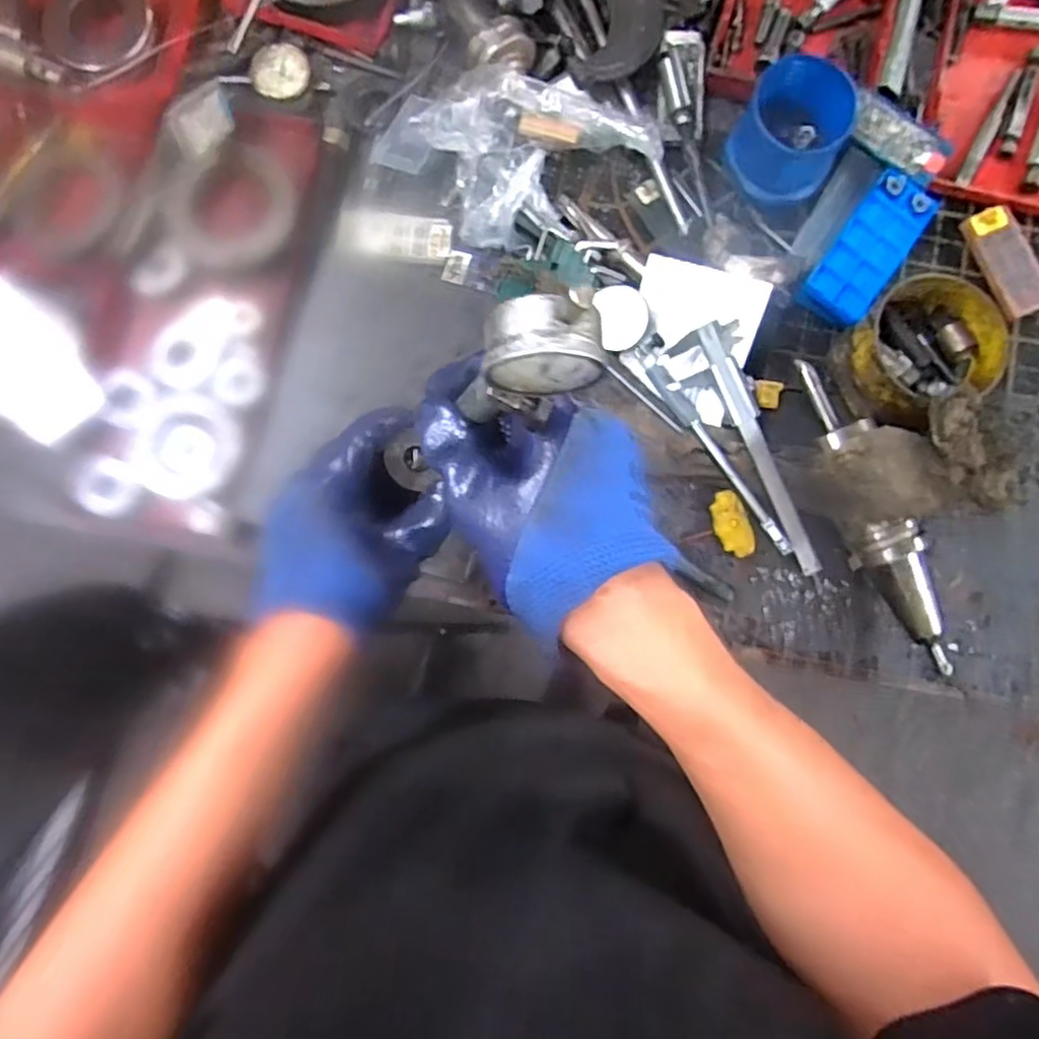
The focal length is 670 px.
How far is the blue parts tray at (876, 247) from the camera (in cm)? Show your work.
Endpoints: (917, 181), (819, 316)
Actual span ≈ 14.6 cm
Apparent span = √((917 - 819)² + (316 - 181)²) = 167 px
Depth = focal length × actual span / apparent span = 670 × 14.6 / 167 = 58.6 cm
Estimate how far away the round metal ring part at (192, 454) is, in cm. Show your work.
Endpoints: (131, 447), (243, 447)
Actual span ≈ 9.8 cm
Apparent span = 243 - 131 = 112 px
Depth = focal length × actual span / apparent span = 670 × 9.8 / 112 = 58.6 cm
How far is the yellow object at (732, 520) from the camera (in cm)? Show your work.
Endpoints: (717, 491), (744, 558)
Actual span ≈ 6.2 cm
Apparent span = √((744 - 717)² + (558 - 491)²) = 72 px
Depth = focal length × actual span / apparent span = 670 × 6.2 / 72 = 57.7 cm
